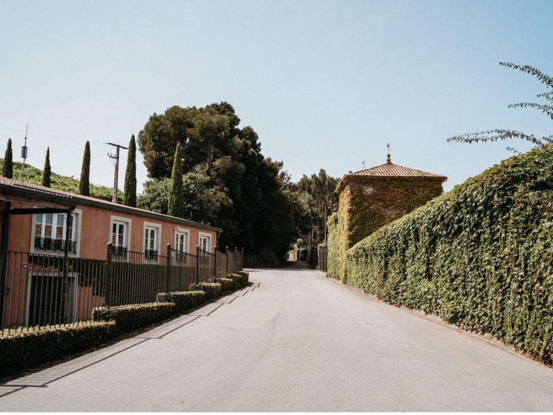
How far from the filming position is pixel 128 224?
19224 mm

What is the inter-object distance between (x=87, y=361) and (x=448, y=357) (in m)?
5.85

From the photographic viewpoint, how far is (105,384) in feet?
18.8

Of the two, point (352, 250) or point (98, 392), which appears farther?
point (352, 250)

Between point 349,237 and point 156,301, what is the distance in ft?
62.1

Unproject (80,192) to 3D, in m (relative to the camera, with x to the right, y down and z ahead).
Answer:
(-16.66, -1.28, 38.36)

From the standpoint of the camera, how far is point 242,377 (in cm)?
595

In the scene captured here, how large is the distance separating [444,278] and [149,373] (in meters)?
7.86

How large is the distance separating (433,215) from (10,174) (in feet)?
130

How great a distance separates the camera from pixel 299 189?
244 ft

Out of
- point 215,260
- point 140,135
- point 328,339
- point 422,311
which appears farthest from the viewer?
point 140,135

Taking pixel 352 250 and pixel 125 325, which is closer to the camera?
pixel 125 325

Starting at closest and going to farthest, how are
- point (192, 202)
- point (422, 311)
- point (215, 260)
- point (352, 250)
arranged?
point (422, 311) → point (215, 260) → point (352, 250) → point (192, 202)

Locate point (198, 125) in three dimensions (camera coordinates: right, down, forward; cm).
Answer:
(-777, -811, 4458)

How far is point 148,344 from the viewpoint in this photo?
8.59 metres

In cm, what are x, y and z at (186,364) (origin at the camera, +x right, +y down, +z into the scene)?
(-135, 237, 676)

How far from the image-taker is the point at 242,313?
42.6ft

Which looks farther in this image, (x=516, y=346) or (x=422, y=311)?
(x=422, y=311)

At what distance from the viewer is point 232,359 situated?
277 inches

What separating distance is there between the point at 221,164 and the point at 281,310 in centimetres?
3123

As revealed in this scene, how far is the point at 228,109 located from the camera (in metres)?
51.4

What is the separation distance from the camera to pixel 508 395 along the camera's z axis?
5219mm

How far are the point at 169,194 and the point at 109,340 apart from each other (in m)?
28.8
